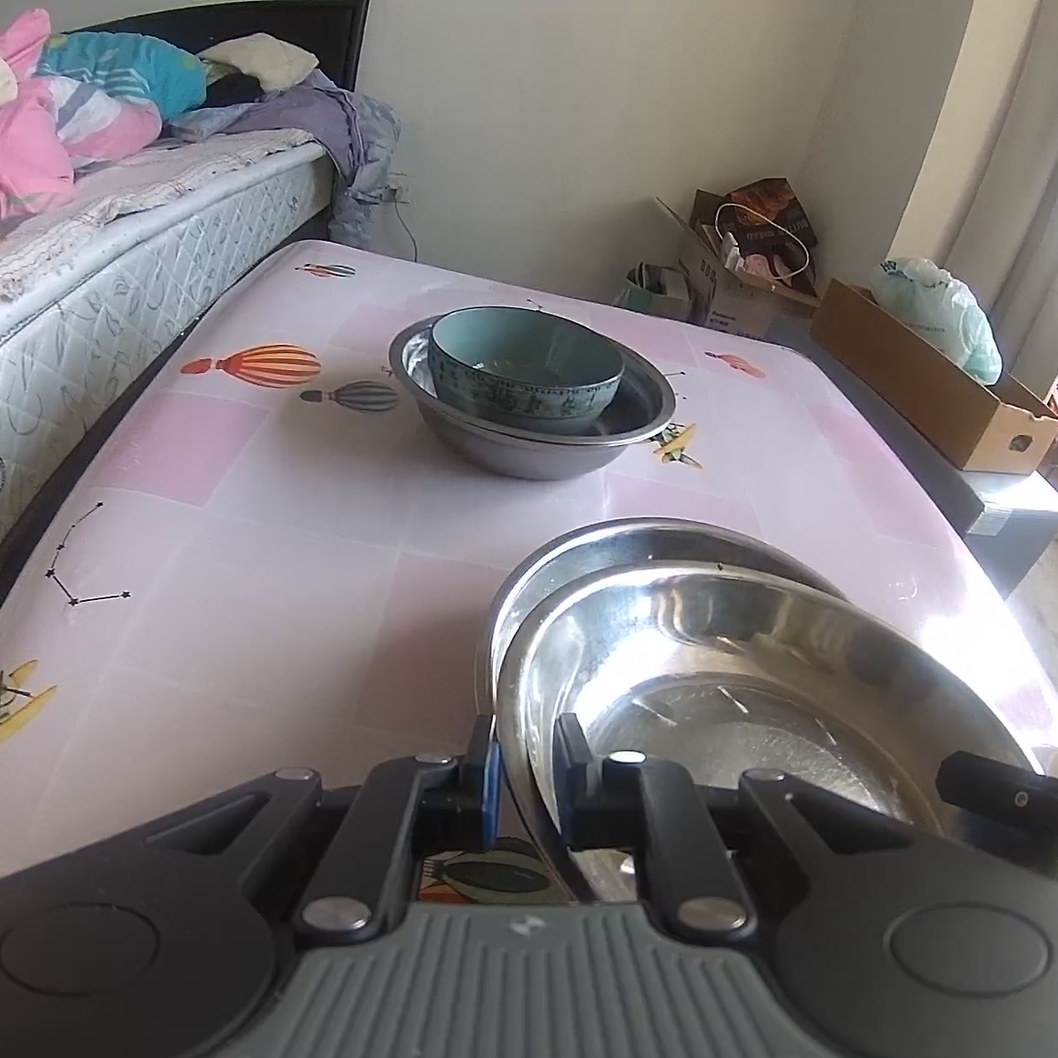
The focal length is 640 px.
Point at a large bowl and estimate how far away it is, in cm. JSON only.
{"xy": [724, 670], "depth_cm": 21.9}
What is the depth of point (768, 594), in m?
0.223
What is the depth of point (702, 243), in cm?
151.4
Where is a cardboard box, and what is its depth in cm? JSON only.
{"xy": [998, 428], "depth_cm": 68.2}
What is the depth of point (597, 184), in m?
1.562
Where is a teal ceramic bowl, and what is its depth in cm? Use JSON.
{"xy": [550, 355], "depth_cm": 38.3}
